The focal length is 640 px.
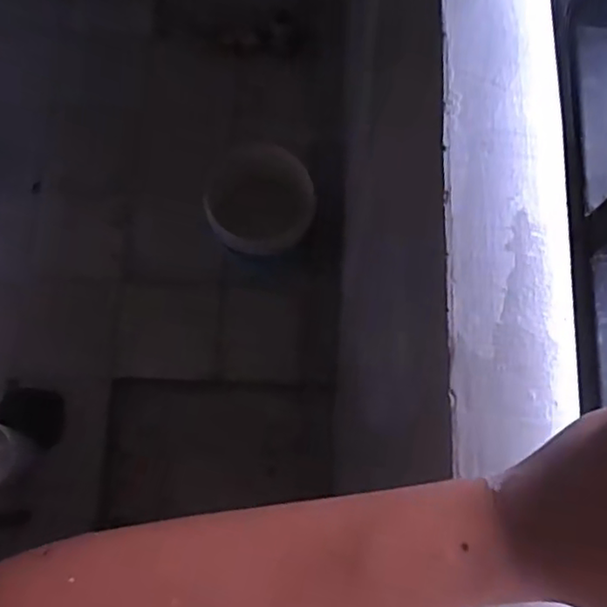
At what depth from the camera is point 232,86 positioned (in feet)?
6.882

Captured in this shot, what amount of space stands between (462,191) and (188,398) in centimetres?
130.6

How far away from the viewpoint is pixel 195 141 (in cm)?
207.4

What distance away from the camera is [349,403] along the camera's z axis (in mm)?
1837

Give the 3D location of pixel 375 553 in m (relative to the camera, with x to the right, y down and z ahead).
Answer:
(0.026, 0.089, 0.225)

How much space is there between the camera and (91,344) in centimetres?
190.3

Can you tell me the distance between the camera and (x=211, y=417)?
1.600 meters

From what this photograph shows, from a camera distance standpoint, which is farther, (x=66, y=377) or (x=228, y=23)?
(x=228, y=23)

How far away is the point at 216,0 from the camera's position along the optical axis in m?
2.027

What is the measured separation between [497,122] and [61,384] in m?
1.713

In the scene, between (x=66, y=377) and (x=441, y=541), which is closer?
(x=441, y=541)

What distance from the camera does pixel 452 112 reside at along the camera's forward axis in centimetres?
39.9

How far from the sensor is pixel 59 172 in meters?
2.055

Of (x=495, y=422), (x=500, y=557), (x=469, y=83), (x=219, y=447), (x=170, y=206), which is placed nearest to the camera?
(x=500, y=557)

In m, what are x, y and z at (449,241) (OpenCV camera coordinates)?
(0.086, -0.037, 0.372)

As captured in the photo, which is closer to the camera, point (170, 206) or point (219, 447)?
point (219, 447)

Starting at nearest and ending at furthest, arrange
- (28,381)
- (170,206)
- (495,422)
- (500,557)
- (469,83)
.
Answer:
1. (500,557)
2. (495,422)
3. (469,83)
4. (28,381)
5. (170,206)

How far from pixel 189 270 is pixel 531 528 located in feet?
6.222

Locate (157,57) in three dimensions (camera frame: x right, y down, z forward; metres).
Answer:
(-0.489, -0.825, 2.147)

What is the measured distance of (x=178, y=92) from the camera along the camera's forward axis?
209.6 cm

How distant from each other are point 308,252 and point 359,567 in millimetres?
1650

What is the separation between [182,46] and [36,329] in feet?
3.363

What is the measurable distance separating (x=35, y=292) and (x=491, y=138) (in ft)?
6.095
